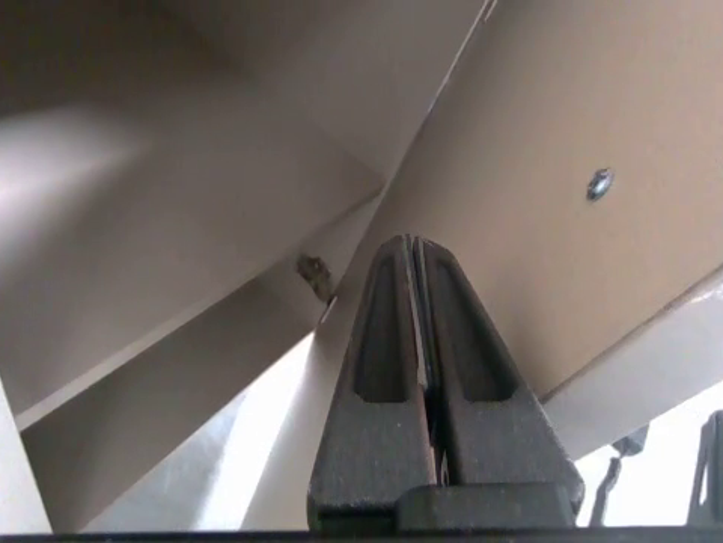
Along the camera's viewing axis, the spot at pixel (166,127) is 16.8 inches out.
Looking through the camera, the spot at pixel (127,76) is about 17.5 inches away.
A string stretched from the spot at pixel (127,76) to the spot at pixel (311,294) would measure 12.3 inches.
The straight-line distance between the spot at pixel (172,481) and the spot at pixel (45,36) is 19.9 inches.
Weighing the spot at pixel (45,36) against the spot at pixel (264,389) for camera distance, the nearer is the spot at pixel (45,36).
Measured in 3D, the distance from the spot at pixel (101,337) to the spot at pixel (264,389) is 17.0 inches.
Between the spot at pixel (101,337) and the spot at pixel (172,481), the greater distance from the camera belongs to the spot at pixel (172,481).
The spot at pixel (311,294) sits 24.8 inches from the camera.
